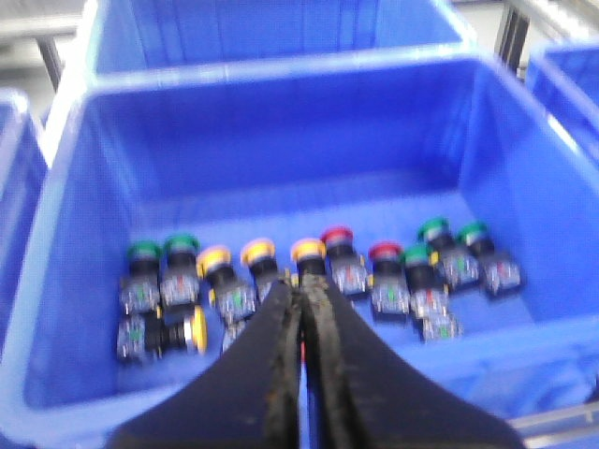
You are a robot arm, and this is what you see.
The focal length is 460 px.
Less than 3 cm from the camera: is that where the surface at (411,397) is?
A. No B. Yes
A. No

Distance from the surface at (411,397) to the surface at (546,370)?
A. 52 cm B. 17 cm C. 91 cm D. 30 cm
D. 30 cm

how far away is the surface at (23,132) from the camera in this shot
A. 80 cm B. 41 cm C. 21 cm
B. 41 cm

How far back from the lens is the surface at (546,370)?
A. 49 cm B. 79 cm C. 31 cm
C. 31 cm

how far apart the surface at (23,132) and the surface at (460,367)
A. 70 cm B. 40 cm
B. 40 cm

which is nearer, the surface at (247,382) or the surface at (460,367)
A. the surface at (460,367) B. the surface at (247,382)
B. the surface at (247,382)

